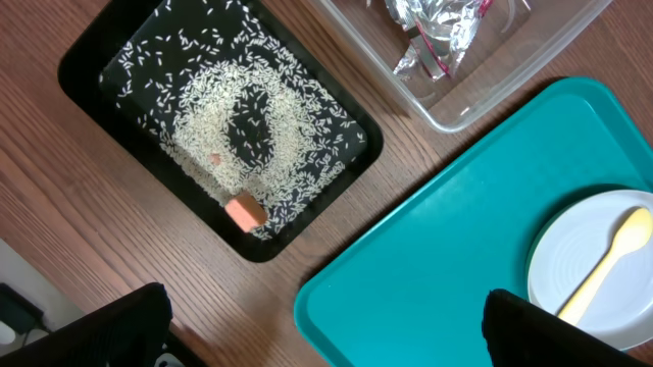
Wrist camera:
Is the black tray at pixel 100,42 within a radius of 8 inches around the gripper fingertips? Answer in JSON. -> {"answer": false}
